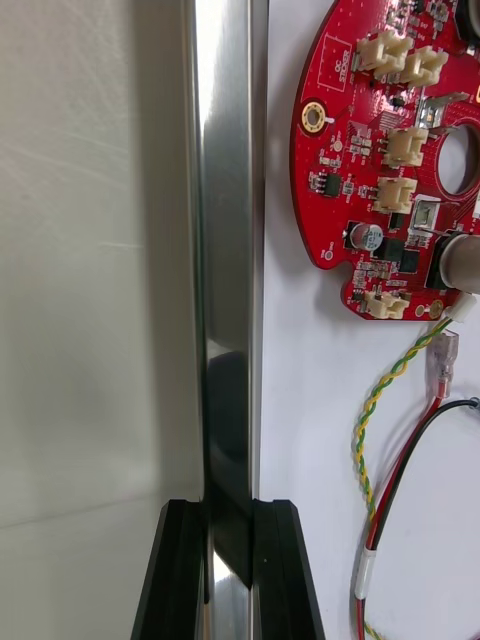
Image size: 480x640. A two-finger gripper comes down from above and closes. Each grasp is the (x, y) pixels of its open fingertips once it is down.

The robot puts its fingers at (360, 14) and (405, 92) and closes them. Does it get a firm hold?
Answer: No

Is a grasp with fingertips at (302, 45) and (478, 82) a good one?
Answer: Yes

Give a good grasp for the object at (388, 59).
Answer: [[310, 23], [470, 96]]

